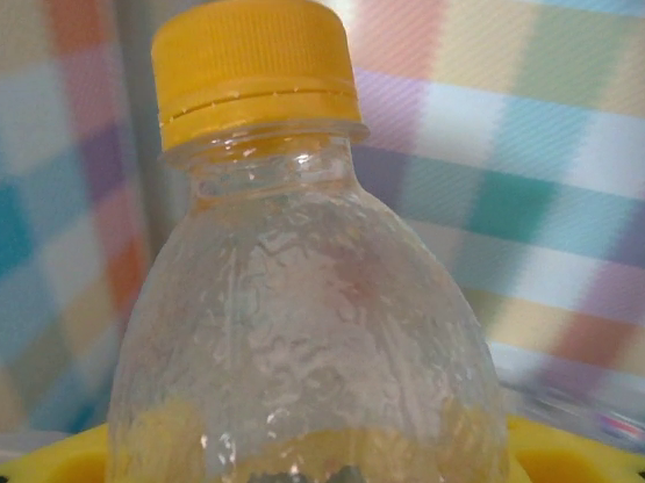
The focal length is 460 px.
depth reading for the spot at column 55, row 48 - 0.437 m
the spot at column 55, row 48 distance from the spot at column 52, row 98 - 0.047 m
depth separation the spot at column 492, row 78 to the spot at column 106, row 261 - 0.114 m
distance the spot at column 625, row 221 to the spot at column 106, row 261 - 0.649 m
